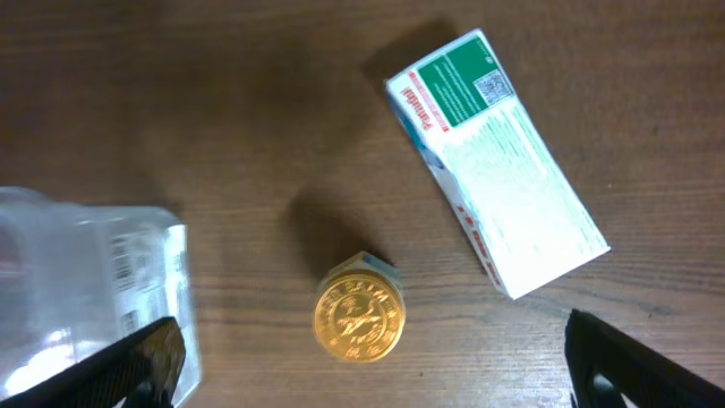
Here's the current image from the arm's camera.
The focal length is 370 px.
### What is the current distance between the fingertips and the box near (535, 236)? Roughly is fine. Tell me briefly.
Approximately 112 mm.

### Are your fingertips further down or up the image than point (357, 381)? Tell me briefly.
In the image, the fingertips appear further up.

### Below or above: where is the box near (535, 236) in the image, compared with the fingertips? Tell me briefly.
In the image, the box near (535, 236) is above the fingertips.

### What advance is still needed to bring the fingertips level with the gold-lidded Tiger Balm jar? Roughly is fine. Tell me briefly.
I'd say 52 mm.

